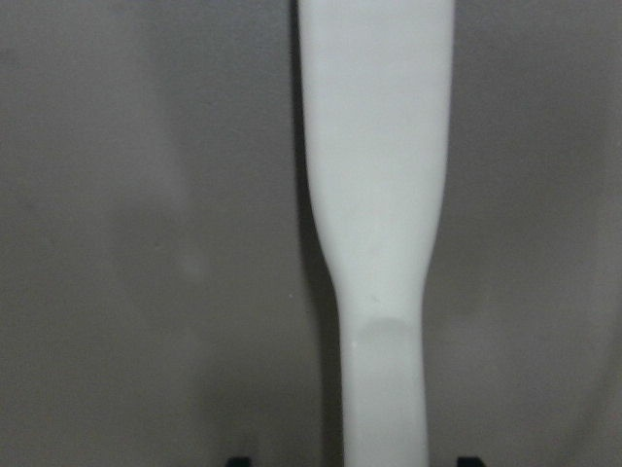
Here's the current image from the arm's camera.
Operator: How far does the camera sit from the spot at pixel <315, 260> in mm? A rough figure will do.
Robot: 190 mm
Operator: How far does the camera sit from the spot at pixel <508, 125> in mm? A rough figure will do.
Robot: 178 mm
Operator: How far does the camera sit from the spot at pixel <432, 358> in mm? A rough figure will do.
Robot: 201 mm
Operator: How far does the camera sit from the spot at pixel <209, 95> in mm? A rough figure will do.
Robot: 175 mm
